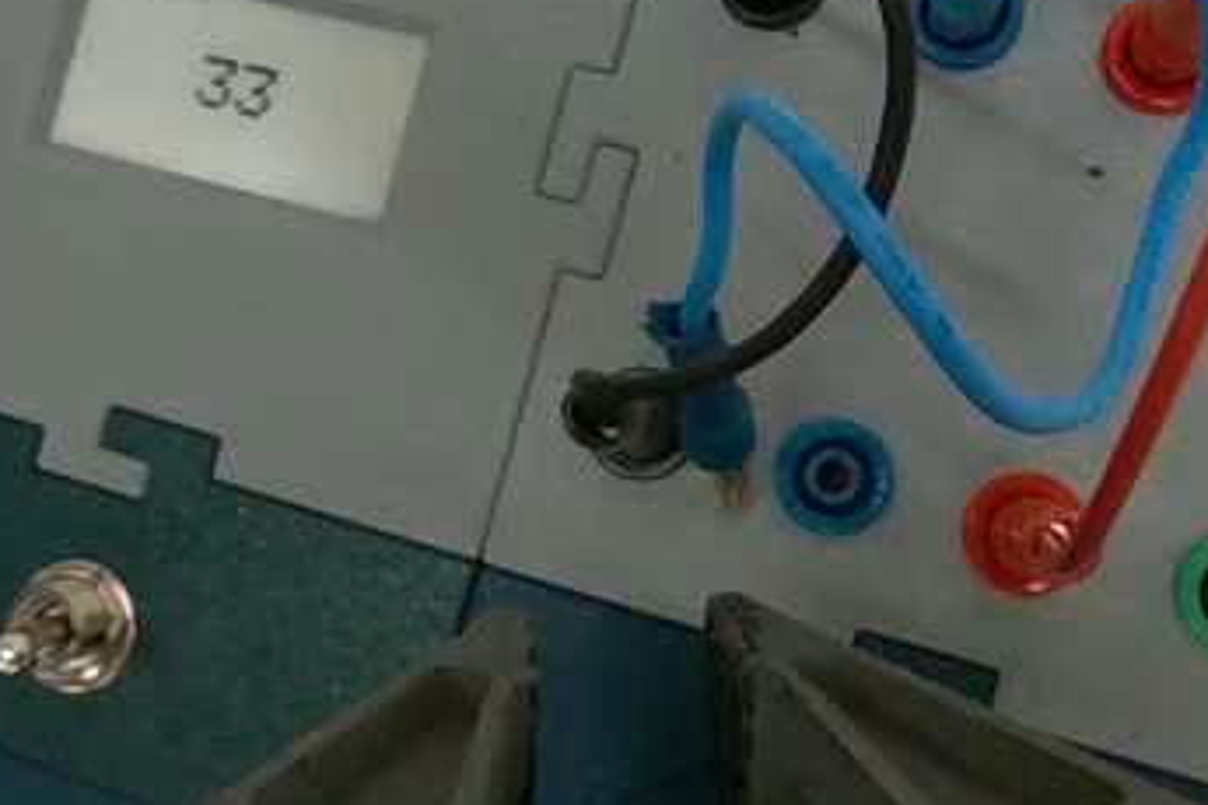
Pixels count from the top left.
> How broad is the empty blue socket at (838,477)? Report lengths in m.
approx. 0.013 meters
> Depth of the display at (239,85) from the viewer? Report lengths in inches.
approx. 7.8 inches
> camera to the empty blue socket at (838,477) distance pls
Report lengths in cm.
approx. 17.6 centimeters
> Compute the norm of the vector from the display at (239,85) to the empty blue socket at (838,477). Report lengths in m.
approx. 0.094 meters
